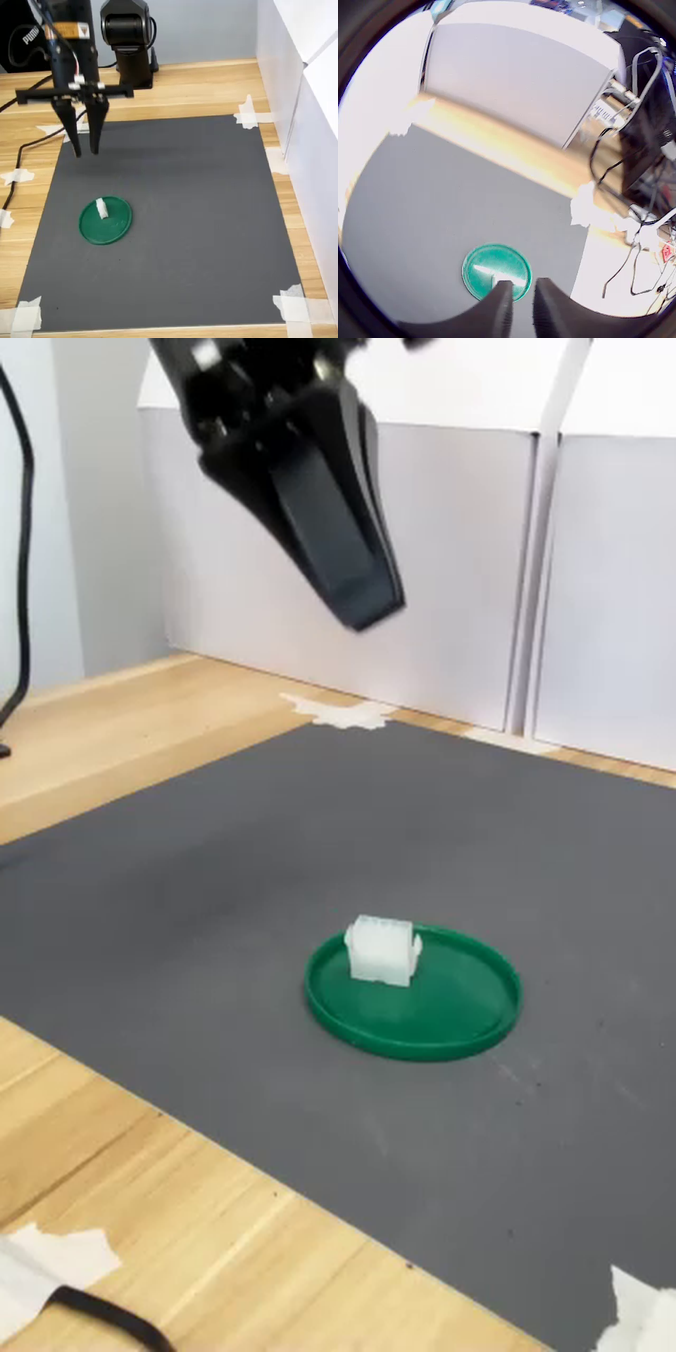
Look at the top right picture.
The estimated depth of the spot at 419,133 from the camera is 12.3in.
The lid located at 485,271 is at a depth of 8.3in.
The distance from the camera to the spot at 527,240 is 9.8in.
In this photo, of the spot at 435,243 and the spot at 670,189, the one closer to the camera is the spot at 435,243.
